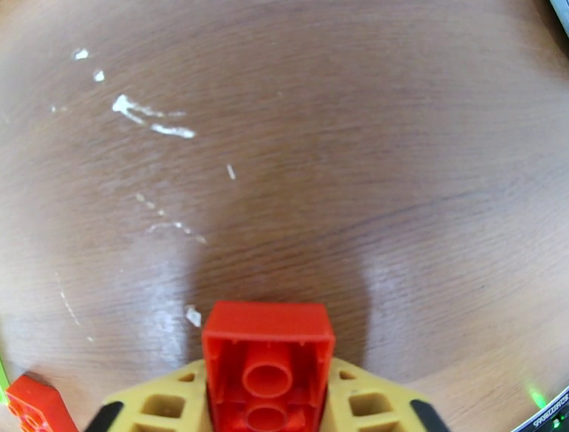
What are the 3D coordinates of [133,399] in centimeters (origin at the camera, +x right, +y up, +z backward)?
(-3.8, -4.6, -6.0)

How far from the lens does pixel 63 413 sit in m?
0.096

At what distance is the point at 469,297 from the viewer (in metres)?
0.092

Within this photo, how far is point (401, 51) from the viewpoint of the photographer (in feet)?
0.254

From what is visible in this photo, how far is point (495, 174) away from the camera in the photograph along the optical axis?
0.084 meters

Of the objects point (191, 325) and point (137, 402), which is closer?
point (137, 402)

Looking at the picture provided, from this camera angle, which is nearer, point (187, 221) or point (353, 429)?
point (353, 429)

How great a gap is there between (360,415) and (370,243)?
5.1 cm

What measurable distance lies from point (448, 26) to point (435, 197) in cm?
5.9

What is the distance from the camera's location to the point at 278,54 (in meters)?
0.078

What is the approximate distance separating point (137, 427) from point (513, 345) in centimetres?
14.5

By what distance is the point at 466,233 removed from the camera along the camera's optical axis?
0.088 meters

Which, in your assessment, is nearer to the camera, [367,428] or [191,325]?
[367,428]

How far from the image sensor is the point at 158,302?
3.57 inches

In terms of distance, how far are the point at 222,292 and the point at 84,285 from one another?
52 mm

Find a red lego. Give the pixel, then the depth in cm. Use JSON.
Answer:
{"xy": [269, 355], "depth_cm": 6.7}

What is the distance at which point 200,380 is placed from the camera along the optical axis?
7.4 centimetres

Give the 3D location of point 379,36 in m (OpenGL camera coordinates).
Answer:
(0.029, 0.053, -0.077)
